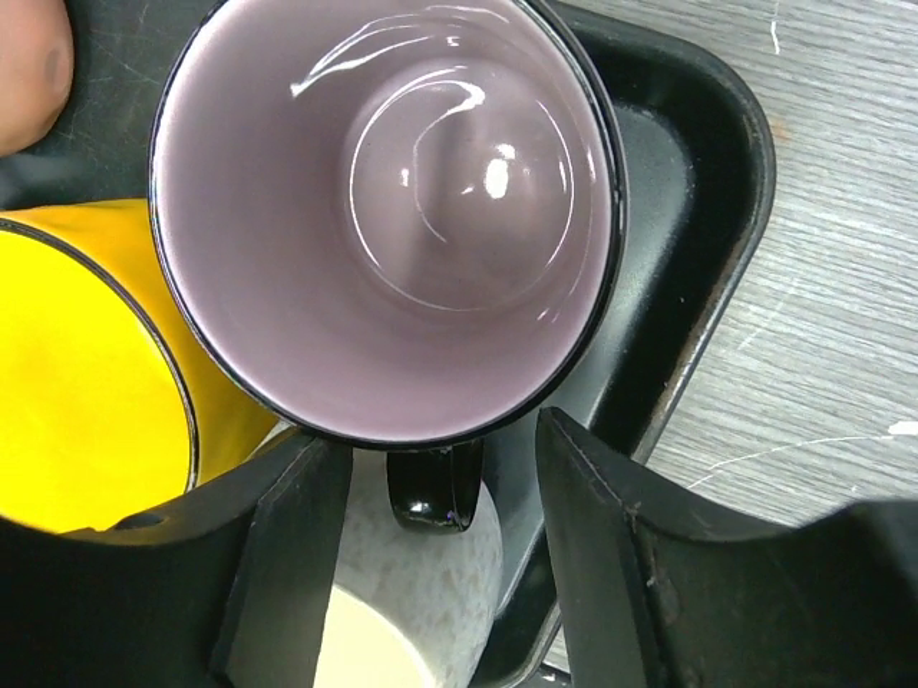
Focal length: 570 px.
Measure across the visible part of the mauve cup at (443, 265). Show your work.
True span ≈ 8.4 cm
Endpoints: (162, 265), (617, 265)
Span in pixels = 617 - 162 = 455 px
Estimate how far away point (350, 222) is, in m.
0.144
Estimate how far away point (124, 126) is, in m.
0.195
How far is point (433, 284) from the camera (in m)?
0.149
